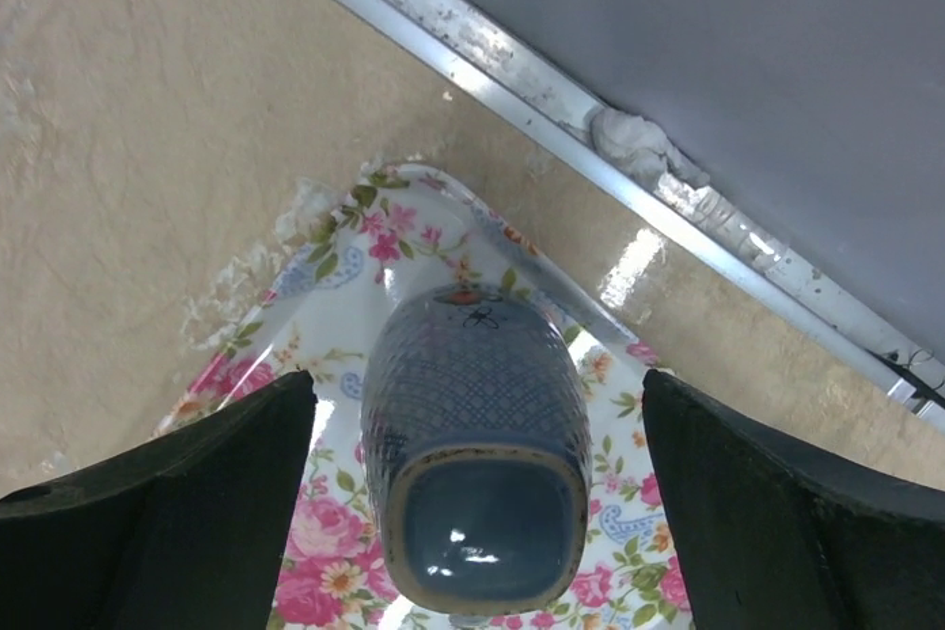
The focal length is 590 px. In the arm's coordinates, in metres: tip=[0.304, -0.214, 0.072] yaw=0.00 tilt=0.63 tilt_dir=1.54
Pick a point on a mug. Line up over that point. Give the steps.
Mug: at (477, 433)
Spot straight below the gripper: (474, 416)
Gap right in the picture ≈ 0.001 m
Gap up in the picture ≈ 0.006 m, after correcting for the viewing angle (in raw pixels, the point is below the landing spot)
Picture right, in the arm's axes = (cos(yaw), sin(yaw)) = (cos(0.00), sin(0.00)) = (1.000, 0.000)
Picture up, in the arm's axes = (-sin(yaw), cos(yaw)) = (0.000, 1.000)
Move = gap right × picture right + gap up × picture up = 0.001 × (1.000, 0.000) + 0.006 × (0.000, 1.000) = (0.001, 0.006) m
Goal = tip + move = (0.304, -0.214) + (0.001, 0.006) = (0.305, -0.208) m
Length of the move = √(0.001² + 0.006²) = 0.006 m
Lined up before the move (within 0.02 m)? 0.006 < 0.02, so yes
